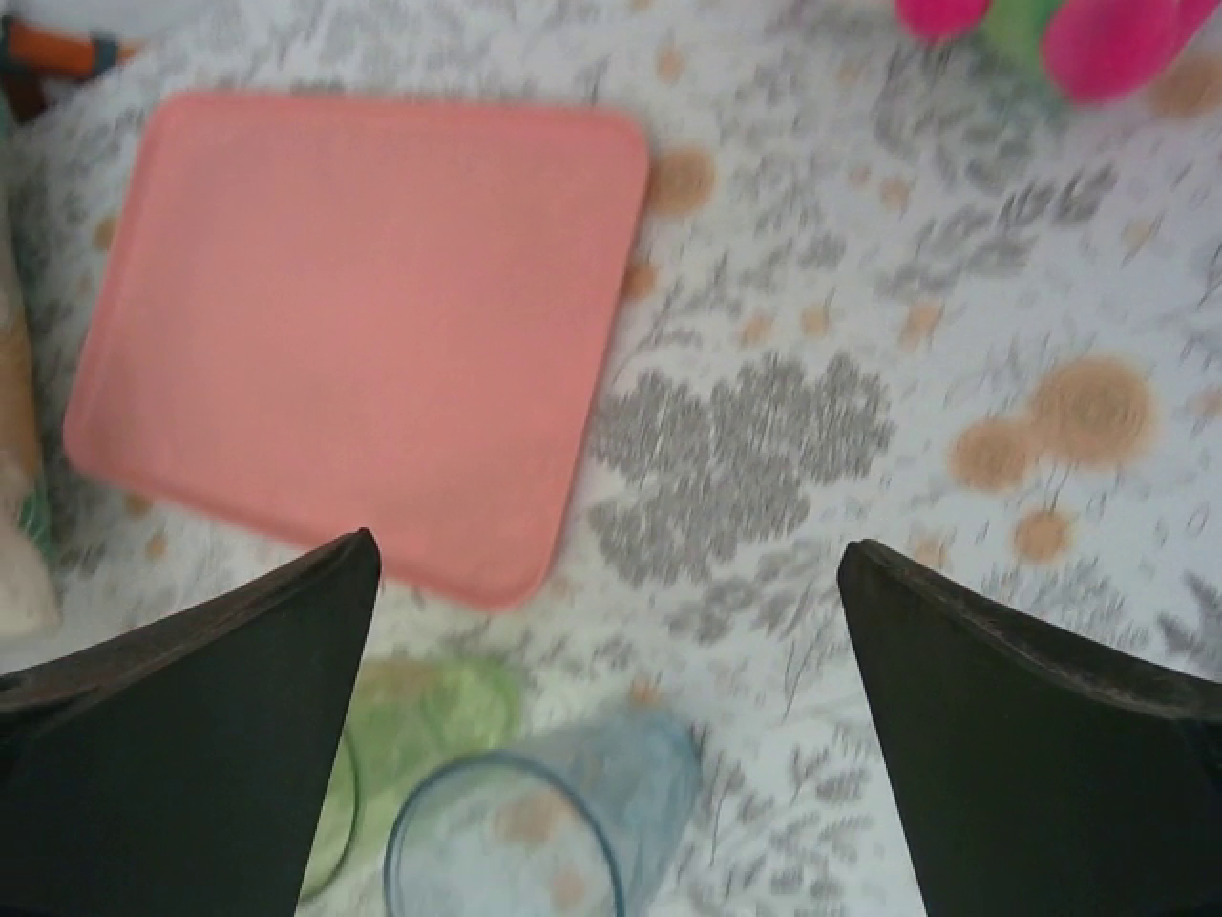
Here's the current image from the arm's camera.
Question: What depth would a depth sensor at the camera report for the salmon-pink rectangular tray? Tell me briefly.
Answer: Looks like 0.445 metres.

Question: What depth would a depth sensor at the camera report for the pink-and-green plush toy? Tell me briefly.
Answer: Looks like 0.265 metres.

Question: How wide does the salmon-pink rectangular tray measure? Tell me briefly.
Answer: About 0.272 metres.

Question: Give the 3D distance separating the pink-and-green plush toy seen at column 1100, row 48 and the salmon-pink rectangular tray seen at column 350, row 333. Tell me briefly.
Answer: Around 0.383 metres.

